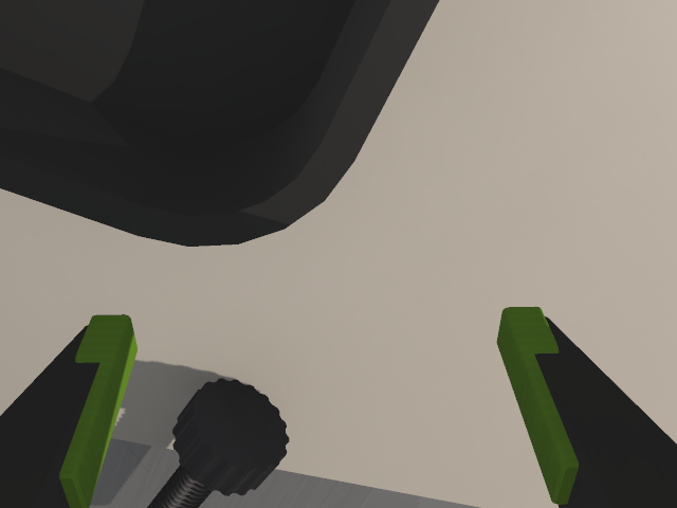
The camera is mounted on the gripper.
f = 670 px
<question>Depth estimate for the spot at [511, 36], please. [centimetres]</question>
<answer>Somewhere near 13 cm.</answer>
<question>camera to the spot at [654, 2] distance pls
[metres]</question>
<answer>Looks like 0.13 m.</answer>
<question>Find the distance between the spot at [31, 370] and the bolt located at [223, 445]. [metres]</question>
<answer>Just about 0.06 m.</answer>
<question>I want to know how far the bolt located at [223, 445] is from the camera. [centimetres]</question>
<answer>Roughly 17 cm.</answer>
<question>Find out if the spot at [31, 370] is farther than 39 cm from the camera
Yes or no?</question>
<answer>no</answer>
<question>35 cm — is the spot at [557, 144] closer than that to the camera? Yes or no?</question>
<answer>yes</answer>
